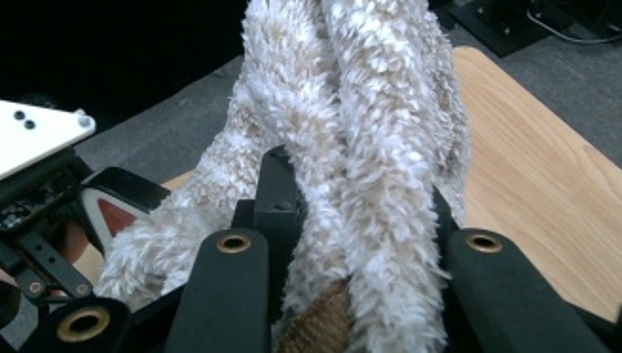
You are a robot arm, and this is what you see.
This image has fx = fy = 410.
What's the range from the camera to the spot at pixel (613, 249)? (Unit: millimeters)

395 mm.

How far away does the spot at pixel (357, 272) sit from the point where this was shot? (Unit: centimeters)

7.3 cm.

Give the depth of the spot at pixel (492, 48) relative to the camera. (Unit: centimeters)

139.8 cm.

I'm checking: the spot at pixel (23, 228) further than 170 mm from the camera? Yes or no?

Yes.

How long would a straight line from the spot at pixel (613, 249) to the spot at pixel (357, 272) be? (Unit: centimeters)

42.7 cm.

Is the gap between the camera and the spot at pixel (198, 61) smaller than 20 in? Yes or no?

No.

